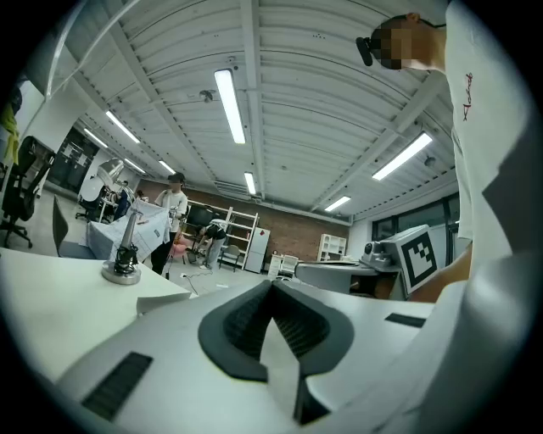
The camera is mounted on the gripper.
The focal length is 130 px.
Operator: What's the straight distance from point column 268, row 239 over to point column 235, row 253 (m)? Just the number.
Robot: 1.41
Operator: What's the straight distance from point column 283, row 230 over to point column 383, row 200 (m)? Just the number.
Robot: 3.44
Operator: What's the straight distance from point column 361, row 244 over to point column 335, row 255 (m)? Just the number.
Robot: 1.04
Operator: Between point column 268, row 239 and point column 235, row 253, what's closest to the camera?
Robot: point column 235, row 253
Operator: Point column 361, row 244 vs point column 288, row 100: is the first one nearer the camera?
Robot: No
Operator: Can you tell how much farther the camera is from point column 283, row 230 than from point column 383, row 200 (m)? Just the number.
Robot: 1.66
